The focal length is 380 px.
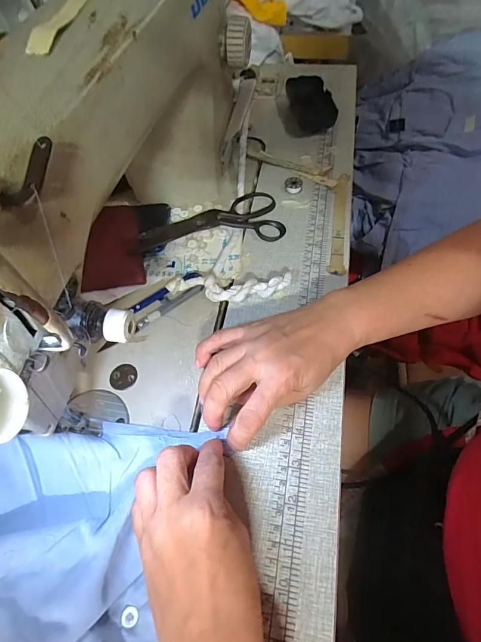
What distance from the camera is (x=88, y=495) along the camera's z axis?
0.916 feet

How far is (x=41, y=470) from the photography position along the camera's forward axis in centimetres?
27.8

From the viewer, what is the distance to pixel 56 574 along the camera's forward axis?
0.771 feet

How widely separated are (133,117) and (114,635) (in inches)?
12.62

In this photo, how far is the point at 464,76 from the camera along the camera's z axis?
24.42 inches

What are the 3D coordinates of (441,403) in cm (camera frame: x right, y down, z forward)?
(23.8, 9.8, 45.2)

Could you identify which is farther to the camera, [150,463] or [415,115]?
[415,115]

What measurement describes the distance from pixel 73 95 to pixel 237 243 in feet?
0.771

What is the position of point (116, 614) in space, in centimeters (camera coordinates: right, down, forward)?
(-7.9, 18.8, 24.0)

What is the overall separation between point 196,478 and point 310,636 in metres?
0.118

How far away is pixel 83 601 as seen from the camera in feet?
0.734

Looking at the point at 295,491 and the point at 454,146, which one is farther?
the point at 454,146

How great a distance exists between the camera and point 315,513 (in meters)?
0.269

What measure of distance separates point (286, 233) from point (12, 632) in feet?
1.250

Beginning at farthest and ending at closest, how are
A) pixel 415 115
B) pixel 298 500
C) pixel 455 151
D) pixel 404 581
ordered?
pixel 415 115 > pixel 455 151 > pixel 404 581 > pixel 298 500

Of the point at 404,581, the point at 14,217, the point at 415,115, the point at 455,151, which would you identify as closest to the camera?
the point at 14,217

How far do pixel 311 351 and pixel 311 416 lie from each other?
58 mm

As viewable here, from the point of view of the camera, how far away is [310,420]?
0.998 ft

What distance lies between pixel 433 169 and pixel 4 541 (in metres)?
0.640

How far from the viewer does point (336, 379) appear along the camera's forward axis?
32.2 cm

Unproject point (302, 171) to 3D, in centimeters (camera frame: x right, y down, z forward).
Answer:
(7.7, -18.7, 47.2)

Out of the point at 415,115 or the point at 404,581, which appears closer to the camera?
the point at 404,581

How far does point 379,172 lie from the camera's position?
0.586m
